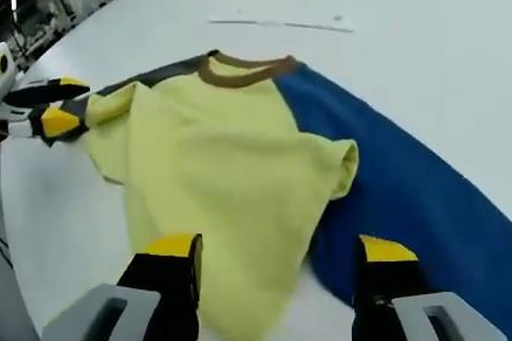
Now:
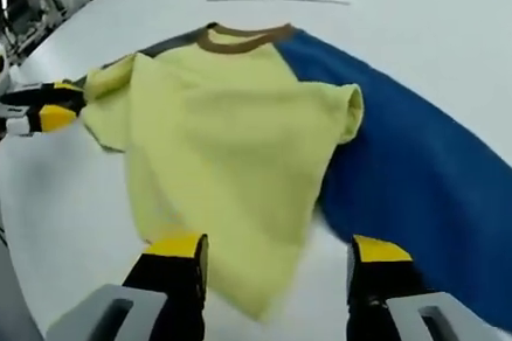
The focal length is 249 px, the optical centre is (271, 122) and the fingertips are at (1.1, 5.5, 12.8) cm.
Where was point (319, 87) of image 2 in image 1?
[316, 138]
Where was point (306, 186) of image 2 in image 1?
[296, 243]
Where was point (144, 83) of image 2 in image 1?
[143, 115]
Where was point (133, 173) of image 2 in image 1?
[131, 207]
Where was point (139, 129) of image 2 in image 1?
[138, 163]
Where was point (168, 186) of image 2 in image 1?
[165, 227]
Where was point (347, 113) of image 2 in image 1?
[341, 169]
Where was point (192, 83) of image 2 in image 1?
[191, 119]
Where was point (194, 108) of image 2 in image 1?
[192, 147]
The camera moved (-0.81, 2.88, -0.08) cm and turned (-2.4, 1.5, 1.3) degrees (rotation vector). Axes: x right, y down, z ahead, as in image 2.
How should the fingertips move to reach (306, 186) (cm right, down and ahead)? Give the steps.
Same point in image 1: (296, 243)
Lens distortion: too large to triangulate
Estimated depth ≈ 14.6 cm
Right of the camera ≈ 2.2 cm
Down from the camera ≈ 3.9 cm
From the fingertips = (right, down, depth) - fingertips = (2.2, 3.9, 14.6) - (1.1, 5.5, 12.8) = (1.1, -1.6, 1.8) cm
Is that point where the fingertips would close? no
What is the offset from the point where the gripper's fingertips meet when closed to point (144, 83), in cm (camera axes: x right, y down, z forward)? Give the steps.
Same point in image 1: (143, 115)
Lens distortion: too large to triangulate
Estimated depth ≈ 24.3 cm
Right of the camera ≈ -13.8 cm
Down from the camera ≈ -4.2 cm
From the fingertips = (right, down, depth) - fingertips = (-13.8, -4.2, 24.3) - (1.1, 5.5, 12.8) = (-14.9, -9.7, 11.5) cm
Is that point where the fingertips would close? no
